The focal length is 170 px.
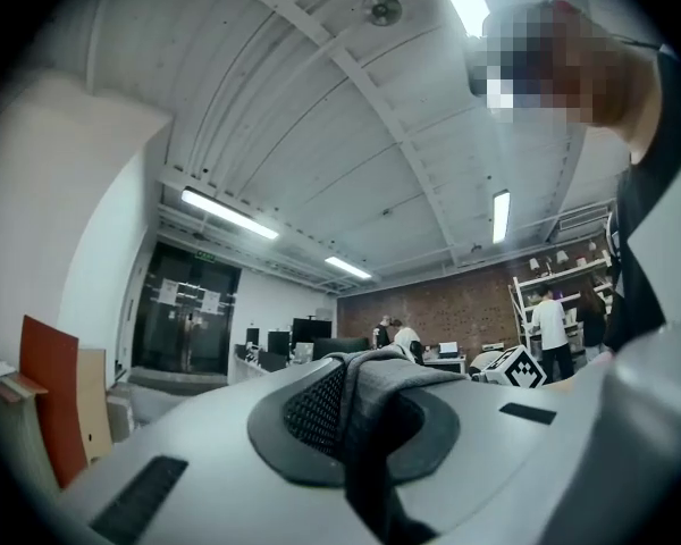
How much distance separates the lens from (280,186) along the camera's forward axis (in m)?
1.93

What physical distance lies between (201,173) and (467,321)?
5148mm

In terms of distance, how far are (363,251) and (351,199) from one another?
4.818 ft

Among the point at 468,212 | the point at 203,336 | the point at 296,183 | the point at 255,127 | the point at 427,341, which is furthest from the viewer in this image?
the point at 427,341

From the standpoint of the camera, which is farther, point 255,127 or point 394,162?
point 394,162

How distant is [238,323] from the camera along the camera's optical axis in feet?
11.12

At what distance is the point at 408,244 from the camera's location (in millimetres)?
3166

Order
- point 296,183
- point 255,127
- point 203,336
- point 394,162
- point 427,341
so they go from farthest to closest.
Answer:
point 427,341 → point 203,336 → point 296,183 → point 394,162 → point 255,127

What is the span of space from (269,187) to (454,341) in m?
4.33

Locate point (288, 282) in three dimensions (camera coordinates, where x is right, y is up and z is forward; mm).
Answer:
(-1418, -265, 4617)

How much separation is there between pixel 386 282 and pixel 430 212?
2.69 meters

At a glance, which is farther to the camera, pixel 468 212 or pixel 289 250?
pixel 289 250

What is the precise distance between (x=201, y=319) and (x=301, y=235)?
265.4cm

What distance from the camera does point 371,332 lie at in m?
4.47

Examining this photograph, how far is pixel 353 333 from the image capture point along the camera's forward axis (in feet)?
15.86

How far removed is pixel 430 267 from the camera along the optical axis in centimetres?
396.5

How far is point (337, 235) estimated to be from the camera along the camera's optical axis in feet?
9.69

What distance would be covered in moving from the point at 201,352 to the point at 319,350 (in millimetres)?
2868

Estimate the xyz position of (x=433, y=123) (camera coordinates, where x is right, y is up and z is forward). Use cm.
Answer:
(81.5, 134.2, 112.9)

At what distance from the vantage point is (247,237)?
292.1cm

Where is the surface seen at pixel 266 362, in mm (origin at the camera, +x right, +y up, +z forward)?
(-988, -1193, 2031)

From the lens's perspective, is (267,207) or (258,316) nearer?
(267,207)

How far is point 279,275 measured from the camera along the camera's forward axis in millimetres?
4055
